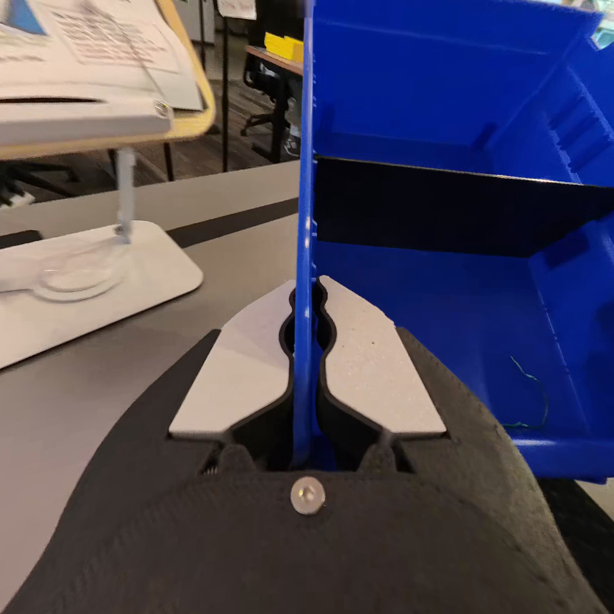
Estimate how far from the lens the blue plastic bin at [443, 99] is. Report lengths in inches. Around 9.5 in
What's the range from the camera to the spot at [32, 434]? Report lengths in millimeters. Around 212 mm
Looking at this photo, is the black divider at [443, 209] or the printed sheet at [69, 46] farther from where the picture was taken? The printed sheet
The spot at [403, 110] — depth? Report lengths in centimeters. Around 24.8 cm
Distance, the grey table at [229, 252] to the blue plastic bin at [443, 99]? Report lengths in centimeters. Around 30.1 cm
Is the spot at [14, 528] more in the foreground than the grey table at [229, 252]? Yes
